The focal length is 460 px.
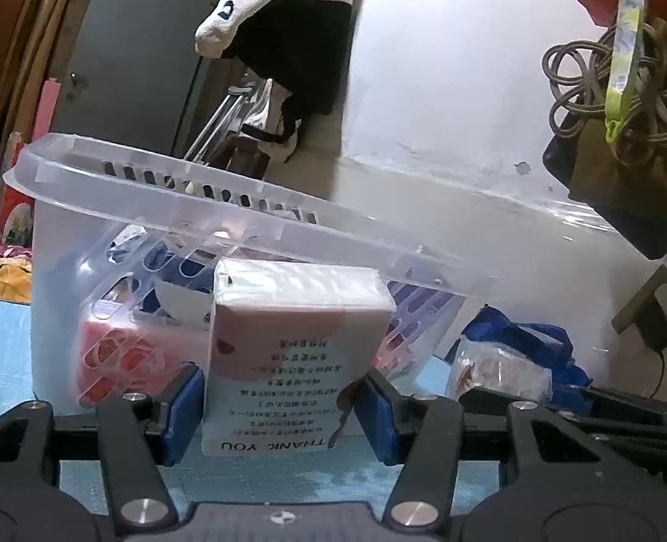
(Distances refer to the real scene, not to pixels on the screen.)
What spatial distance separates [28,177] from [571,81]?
69.3 centimetres

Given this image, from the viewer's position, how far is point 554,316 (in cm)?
77.4

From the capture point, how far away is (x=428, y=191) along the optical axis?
3.441 feet

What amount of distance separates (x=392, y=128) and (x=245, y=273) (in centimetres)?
113.0

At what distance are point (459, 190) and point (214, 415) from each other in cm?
93.8

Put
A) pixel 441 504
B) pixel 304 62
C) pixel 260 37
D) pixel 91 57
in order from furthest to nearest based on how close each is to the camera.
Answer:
pixel 91 57, pixel 304 62, pixel 260 37, pixel 441 504

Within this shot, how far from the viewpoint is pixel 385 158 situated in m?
1.178

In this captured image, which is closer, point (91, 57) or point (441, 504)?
point (441, 504)

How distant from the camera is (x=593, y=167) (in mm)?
542

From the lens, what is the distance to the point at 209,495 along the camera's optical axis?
0.190m

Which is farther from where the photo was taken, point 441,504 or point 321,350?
point 321,350

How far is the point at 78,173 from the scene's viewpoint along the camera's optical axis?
146 millimetres

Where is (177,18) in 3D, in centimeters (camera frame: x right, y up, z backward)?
(-86.6, 148.2, -225.2)

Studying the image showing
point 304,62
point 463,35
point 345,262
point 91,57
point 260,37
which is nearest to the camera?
point 345,262

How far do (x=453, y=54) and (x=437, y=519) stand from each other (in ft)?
3.805

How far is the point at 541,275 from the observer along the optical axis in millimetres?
804

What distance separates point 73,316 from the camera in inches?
6.88

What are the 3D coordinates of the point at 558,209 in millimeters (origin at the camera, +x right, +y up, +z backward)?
(433, 115, -792)

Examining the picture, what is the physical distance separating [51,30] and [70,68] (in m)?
0.277

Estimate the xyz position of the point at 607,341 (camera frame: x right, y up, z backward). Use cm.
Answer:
(48.0, -11.9, -68.1)

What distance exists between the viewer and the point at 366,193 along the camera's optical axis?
1219 mm

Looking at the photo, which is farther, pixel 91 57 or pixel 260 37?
pixel 91 57

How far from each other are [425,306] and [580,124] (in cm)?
48.5
